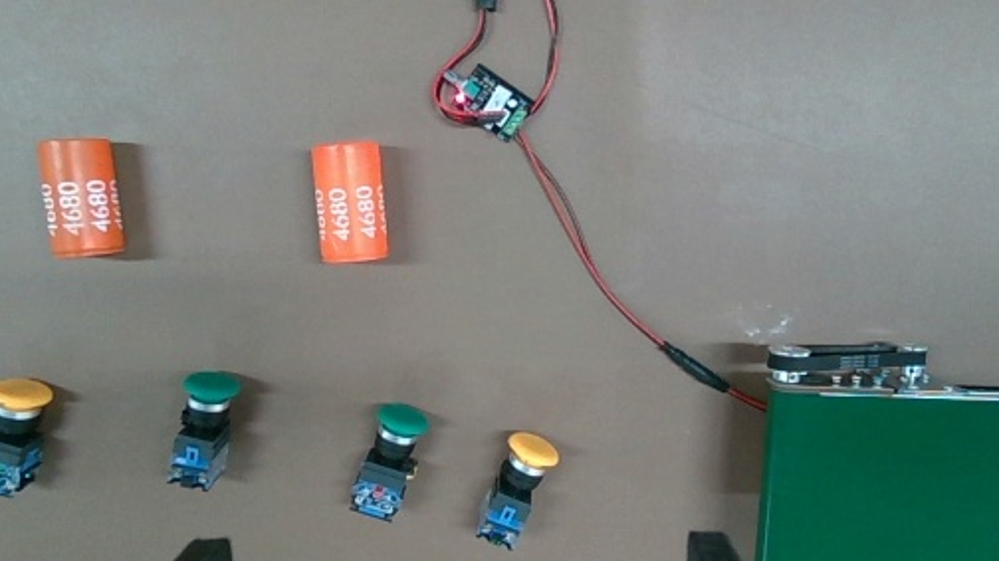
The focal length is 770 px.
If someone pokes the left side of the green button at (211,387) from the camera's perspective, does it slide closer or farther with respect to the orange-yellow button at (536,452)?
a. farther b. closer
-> b.
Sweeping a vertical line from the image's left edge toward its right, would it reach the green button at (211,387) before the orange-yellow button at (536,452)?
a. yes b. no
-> a.
